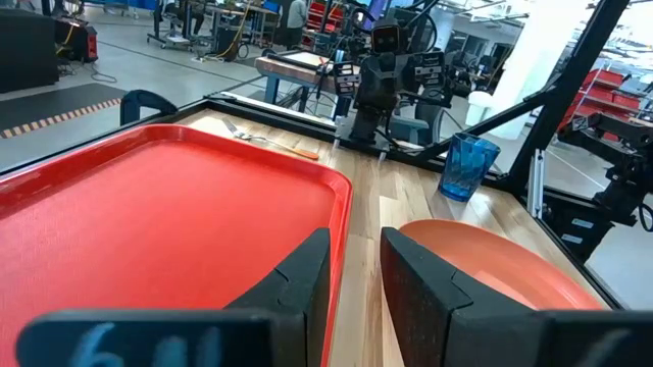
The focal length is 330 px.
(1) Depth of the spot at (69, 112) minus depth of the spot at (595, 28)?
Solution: ~198.3cm
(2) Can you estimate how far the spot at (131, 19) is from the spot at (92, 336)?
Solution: ~763.6cm
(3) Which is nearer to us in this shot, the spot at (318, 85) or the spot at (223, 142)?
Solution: the spot at (223, 142)
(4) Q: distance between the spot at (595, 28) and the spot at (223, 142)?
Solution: ~71.1cm
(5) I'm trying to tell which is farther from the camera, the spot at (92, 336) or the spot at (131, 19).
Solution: the spot at (131, 19)
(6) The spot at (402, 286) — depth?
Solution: ~8.2cm
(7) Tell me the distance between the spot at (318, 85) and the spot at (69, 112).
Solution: ~220.4cm
